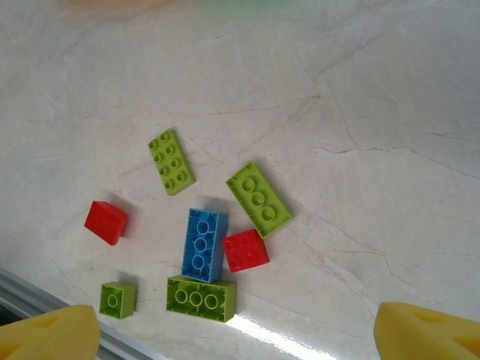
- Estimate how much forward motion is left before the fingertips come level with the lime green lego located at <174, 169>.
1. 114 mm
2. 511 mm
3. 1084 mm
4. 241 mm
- 4.
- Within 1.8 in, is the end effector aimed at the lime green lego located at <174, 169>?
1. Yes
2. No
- 2.
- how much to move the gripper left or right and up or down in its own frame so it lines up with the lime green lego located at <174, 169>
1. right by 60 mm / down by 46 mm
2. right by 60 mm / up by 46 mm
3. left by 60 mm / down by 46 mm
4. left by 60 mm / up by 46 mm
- 3.
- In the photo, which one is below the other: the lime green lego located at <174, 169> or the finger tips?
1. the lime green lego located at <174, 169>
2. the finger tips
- 2.
